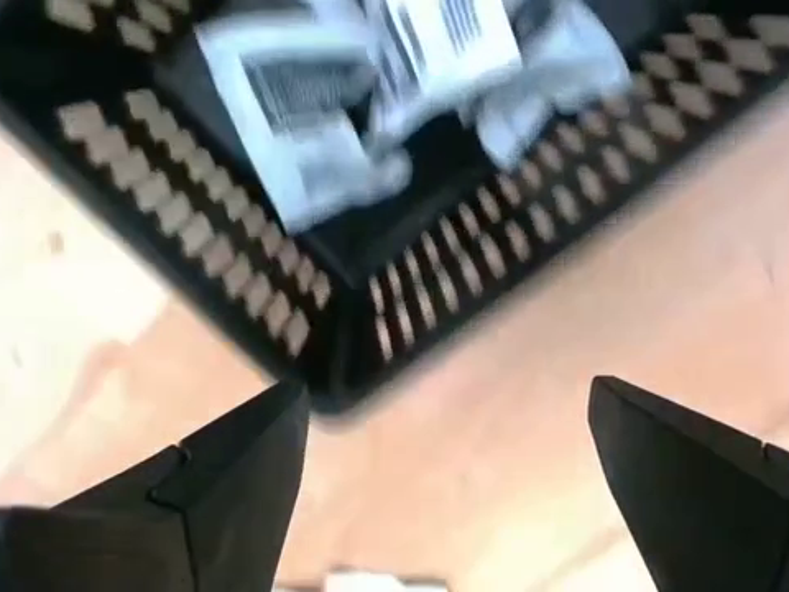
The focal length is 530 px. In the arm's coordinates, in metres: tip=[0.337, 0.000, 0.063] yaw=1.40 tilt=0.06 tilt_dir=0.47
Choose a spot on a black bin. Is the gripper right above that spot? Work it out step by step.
Black bin: at (359, 313)
Going straight down, the gripper lands at: (438, 357)
Error right in the picture ≈ -0.020 m
Error up in the picture ≈ -0.001 m
Picture right, in the arm's axes = (cos(yaw), sin(yaw)) = (cos(1.40), sin(1.40)) = (0.170, 0.985)
Picture up, in the arm's axes = (-sin(yaw), cos(yaw)) = (-0.985, 0.170)
Move = error right × picture right + error up × picture up = -0.020 × (0.170, 0.985) + (-0.001) × (-0.985, 0.170) = (-0.002, -0.020) m
Goal = tip + move = (0.337, 0.000) + (-0.002, -0.020) = (0.335, -0.020) m
Length of the move = √((-0.002)² + (-0.020)²) = 0.02010 m
Lined up (within 0.02 m)? 0.02010 ≥ 0.02, so no
